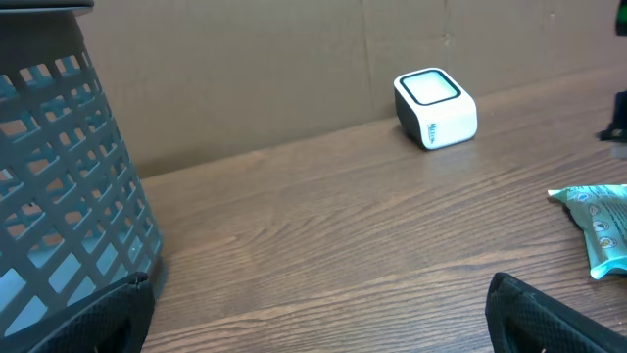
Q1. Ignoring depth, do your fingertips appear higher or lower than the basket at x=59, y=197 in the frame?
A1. The fingertips are lower in the frame.

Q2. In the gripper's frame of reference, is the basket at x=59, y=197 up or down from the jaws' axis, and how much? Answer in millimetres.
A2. The gripper's vertical error to the basket at x=59, y=197, expressed in its own frame, is 41 mm down.

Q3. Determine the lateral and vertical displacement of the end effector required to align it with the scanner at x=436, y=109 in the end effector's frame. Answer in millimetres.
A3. Move 175 mm to the right and 41 mm down.

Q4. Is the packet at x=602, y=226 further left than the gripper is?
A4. Nope.

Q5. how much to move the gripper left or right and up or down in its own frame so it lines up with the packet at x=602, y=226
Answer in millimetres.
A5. To center the packet at x=602, y=226 on the tool axis, the gripper moves 244 mm to the right and 82 mm down.

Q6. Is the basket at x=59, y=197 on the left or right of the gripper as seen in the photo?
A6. Left, no doubt.

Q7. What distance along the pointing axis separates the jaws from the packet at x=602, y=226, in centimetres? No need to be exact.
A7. Close to 15 cm.

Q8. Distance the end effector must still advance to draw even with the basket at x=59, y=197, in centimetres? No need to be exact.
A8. I'd say 13 cm.

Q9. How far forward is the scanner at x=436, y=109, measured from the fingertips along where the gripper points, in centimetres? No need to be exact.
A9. 39 cm ahead.

